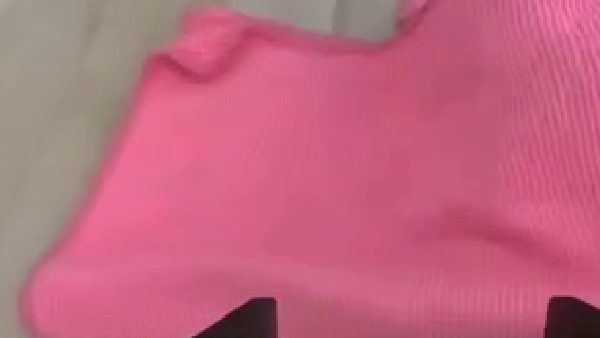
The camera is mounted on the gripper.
From the lens, pixel 170,312 is about twenty centimetres away.
Relative to the camera, pixel 578,23 sits at a depth of nineteen centimetres.
Seen from the camera, pixel 349,66 lies at a depth of twenty-six centimetres.
In this image, the depth of pixel 449,248 is roughly nineteen centimetres.
The range from the camera to pixel 11,148 is twenty-four centimetres.
Relative to the camera, pixel 207,80 sits at a depth of twenty-five centimetres.
The photo places pixel 158,17 at a depth of twenty-eight centimetres.
